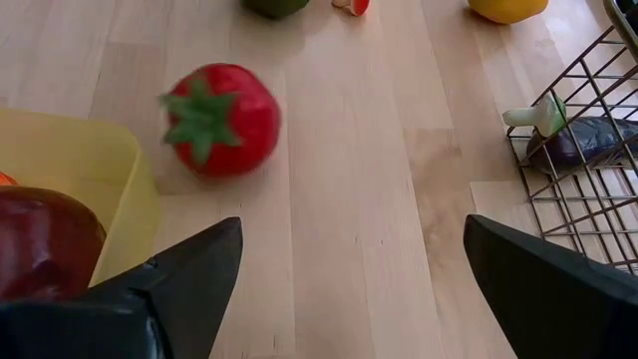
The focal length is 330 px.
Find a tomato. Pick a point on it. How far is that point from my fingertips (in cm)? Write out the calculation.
Where the fingertips would meet: pixel (350, 235), depth ≈ 10.9 cm
Tomato: pixel (224, 114), depth ≈ 18.3 cm
Forward = object depth - fingertip depth = 18.3 - 10.9 = 7.4 cm
Right of the fingertips ≈ -6.3 cm
Down from the fingertips ≈ -5.5 cm
Total distance = sqrt(forward^2 + right^2 + down^2) = sqrt(7.4^2 + (-6.3)^2 + (-5.5)^2) = 11.2 cm
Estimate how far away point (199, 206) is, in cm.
22.5
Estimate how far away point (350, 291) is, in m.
0.221
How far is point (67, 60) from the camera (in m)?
0.251
